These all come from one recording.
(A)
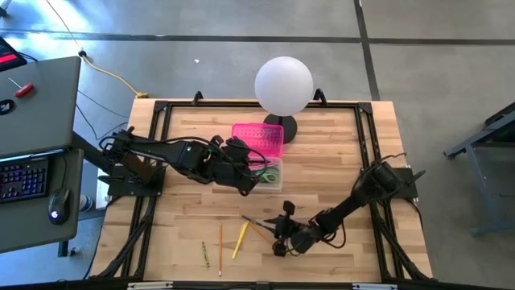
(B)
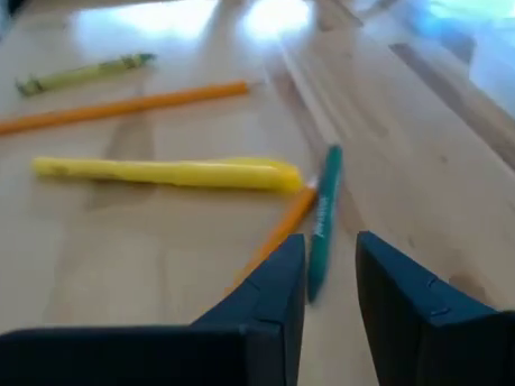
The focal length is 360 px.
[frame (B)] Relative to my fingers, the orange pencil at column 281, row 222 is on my left.
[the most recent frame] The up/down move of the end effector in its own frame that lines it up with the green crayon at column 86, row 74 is 39 mm up.
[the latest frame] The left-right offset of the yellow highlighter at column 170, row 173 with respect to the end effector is 72 mm to the left.
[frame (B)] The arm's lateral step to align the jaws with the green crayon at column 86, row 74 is 161 mm to the left.
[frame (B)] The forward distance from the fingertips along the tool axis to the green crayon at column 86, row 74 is 175 mm.
